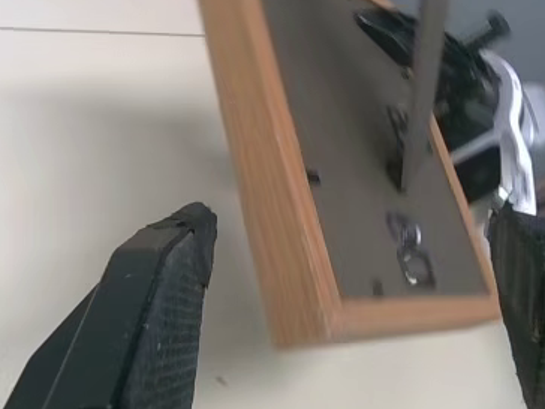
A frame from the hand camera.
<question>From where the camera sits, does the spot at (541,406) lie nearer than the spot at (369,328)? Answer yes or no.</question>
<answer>Yes</answer>
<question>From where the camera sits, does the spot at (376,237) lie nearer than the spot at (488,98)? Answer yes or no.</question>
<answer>Yes</answer>
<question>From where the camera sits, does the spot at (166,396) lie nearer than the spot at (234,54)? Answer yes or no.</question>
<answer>Yes</answer>
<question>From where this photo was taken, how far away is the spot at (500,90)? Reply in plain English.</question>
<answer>The spot at (500,90) appears at a camera distance of 0.321 m.</answer>
